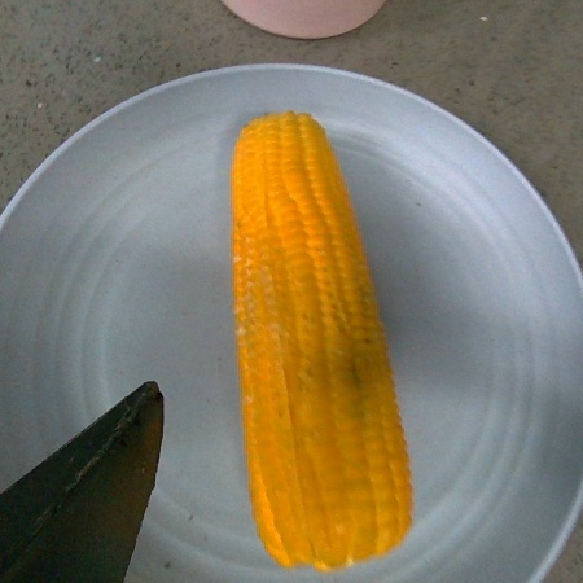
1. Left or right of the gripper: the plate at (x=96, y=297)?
Hmm, left.
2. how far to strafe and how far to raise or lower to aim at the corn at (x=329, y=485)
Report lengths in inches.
It needs 0 inches left and 2 inches down.
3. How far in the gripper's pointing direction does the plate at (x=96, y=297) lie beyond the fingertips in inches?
3 inches ahead.
